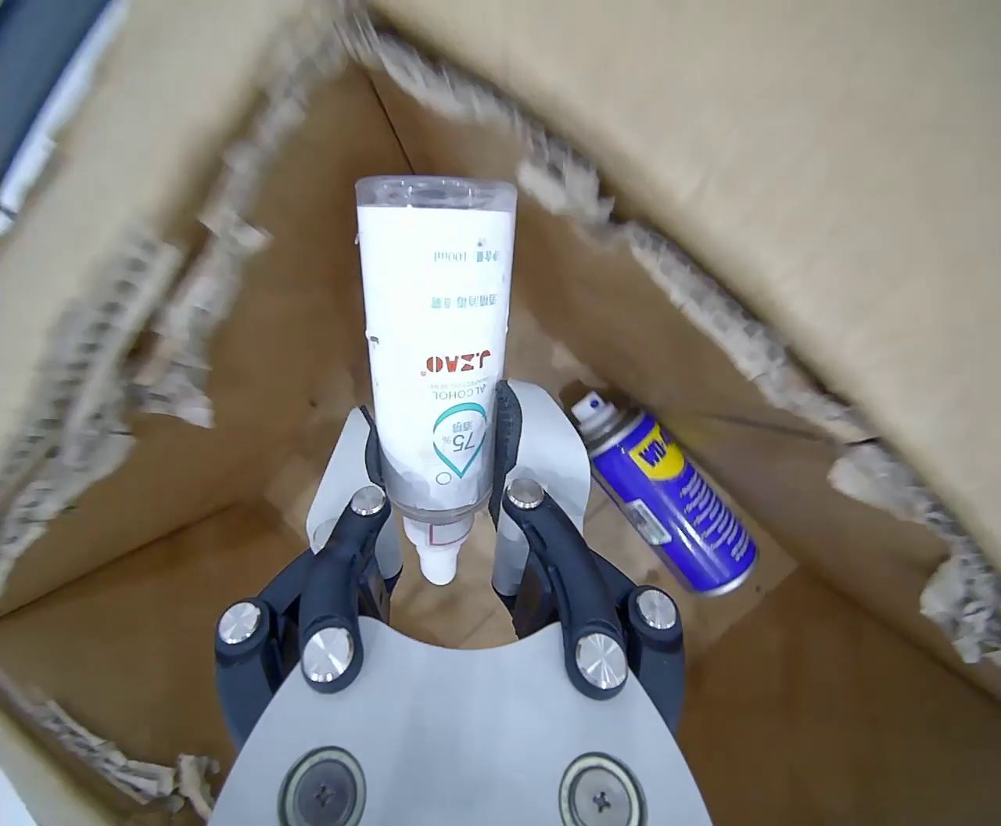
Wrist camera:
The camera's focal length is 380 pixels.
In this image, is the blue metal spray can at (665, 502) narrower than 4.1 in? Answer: Yes
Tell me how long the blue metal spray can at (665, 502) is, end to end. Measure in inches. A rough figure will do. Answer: About 5 in
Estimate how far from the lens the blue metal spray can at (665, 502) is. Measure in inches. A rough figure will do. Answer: About 7 in
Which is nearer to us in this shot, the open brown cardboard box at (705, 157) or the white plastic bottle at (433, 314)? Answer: The open brown cardboard box
